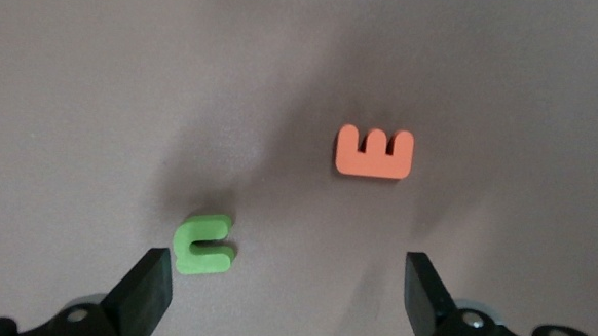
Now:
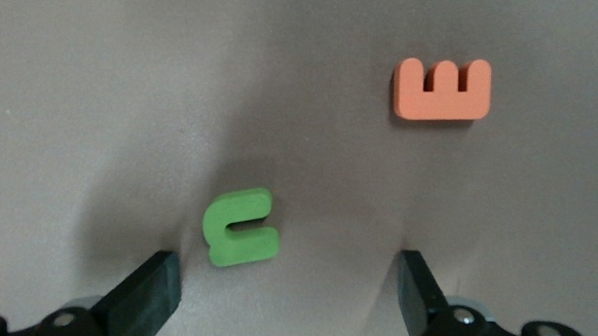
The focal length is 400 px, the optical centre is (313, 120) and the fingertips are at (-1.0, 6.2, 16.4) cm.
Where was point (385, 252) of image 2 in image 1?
[324, 275]
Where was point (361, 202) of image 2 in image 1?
[304, 235]
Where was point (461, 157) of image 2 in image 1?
[387, 207]
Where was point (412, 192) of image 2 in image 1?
[346, 231]
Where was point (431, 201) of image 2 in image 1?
[361, 240]
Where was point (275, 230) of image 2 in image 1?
[232, 249]
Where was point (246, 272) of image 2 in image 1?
[205, 281]
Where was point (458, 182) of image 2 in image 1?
[384, 227]
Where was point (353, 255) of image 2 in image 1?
[295, 276]
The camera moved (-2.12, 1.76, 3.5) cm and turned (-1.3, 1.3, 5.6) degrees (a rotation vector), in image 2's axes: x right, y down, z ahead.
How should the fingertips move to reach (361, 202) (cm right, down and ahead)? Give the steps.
Same point in image 1: (304, 235)
Lens distortion: small
With the camera's turn undone = (304, 235) rotated by (1.3, -1.3, -5.6) degrees = (306, 226)
Parallax in x = 306 − 361 = -55 px
Pixels from centre = 306 − 313 = -7 px
Depth = (focal length × move right − pixels from centre × move ahead) ÷ parallax = (400 × (-2.12) − (-7) × 3.5) ÷ (-55) = (-848 − (-24.5)) ÷ (-55) = -823.5 ÷ (-55) = 15.0 cm
Right of the camera = (x − centre x) × depth ÷ focal length = (361 − 313) × 15.0 ÷ 400 = 1.8 cm
Down from the camera = (y − centre y) × depth ÷ focal length = (202 − 120) × 15.0 ÷ 400 = 3.1 cm
Offset = (right, down, depth) − fingertips = (1.8, 3.1, 15.0) − (-1.0, 6.2, 16.4) = (2.8, -3.1, -1.4) cm
If I closed now, would that point be between the fingertips? no
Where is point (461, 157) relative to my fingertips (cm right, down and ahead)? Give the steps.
Same point in image 1: (387, 207)
Lens distortion: small
With the camera's turn undone = (387, 207) rotated by (1.3, -1.3, -5.6) degrees = (385, 190)
Parallax in x = 385 − 461 = -76 px
Pixels from centre = 385 − 313 = 72 px
Depth = (focal length × move right − pixels from centre × move ahead) ÷ parallax = (400 × (-2.12) − 72 × 3.5) ÷ (-76) = (-848 − 252) ÷ (-76) = -1100 ÷ (-76) = 14.5 cm
Right of the camera = (x − centre x) × depth ÷ focal length = (461 − 313) × 14.5 ÷ 400 = 5.4 cm
Down from the camera = (y − centre y) × depth ÷ focal length = (157 − 120) × 14.5 ÷ 400 = 1.3 cm
Offset = (right, down, depth) − fingertips = (5.4, 1.3, 14.5) − (-1.0, 6.2, 16.4) = (6.4, -4.9, -1.9) cm
If I closed now, would that point be between the fingertips? no
